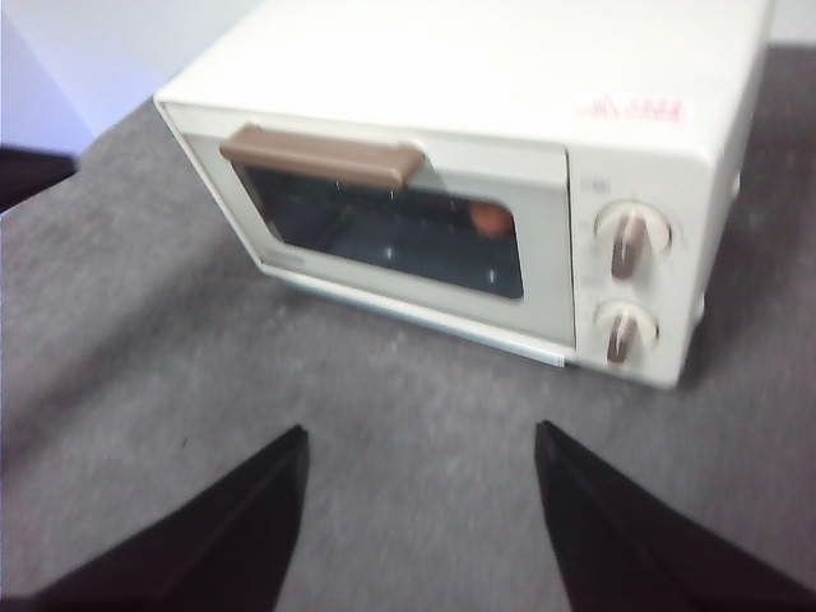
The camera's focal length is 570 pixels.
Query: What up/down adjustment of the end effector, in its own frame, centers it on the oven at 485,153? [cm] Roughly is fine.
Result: Up by 4 centimetres
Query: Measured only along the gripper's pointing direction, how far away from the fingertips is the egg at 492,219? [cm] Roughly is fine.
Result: 25 centimetres
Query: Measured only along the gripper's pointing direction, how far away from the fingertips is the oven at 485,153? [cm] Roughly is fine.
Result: 20 centimetres
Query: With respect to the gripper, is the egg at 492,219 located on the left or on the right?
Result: Right
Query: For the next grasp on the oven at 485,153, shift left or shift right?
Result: Right
